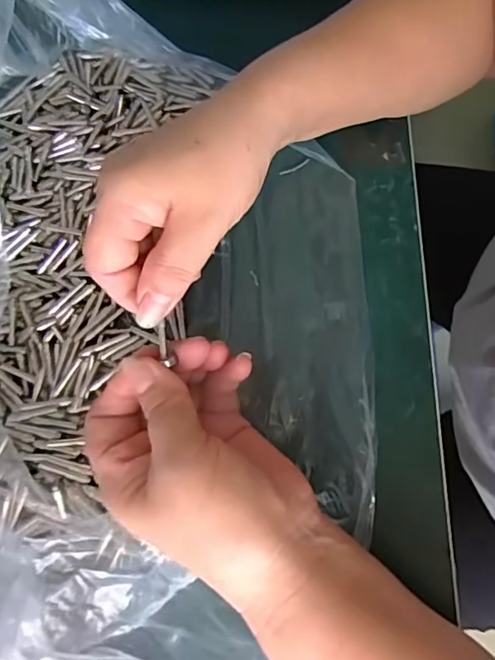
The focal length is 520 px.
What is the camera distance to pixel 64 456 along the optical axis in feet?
1.066

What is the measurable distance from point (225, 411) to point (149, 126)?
0.201 m

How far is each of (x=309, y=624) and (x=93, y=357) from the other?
0.188 m

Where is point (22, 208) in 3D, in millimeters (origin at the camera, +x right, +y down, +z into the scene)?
(-146, -85, 353)

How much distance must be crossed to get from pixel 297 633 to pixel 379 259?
0.649 ft

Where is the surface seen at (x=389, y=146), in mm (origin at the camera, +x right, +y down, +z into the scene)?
(97, -126, 327)

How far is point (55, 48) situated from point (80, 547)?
12.95 inches

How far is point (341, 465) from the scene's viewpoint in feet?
0.965

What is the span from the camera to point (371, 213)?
0.324m

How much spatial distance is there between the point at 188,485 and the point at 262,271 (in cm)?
14.3

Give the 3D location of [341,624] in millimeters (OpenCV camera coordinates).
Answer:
(41, 118, 234)

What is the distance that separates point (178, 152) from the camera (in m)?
0.231

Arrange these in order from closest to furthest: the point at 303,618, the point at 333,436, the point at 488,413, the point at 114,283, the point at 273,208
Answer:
the point at 303,618, the point at 114,283, the point at 333,436, the point at 273,208, the point at 488,413

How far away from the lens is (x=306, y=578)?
0.779ft

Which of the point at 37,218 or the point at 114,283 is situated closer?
the point at 114,283

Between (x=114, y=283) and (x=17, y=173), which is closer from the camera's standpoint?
(x=114, y=283)

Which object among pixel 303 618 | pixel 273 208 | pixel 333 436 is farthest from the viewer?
pixel 273 208

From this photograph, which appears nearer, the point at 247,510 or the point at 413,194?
the point at 247,510

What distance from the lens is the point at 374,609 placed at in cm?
24.5

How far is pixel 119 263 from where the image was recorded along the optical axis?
0.837 ft

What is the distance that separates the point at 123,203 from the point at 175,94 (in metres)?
0.169

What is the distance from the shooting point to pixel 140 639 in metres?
0.308

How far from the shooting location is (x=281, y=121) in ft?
0.789
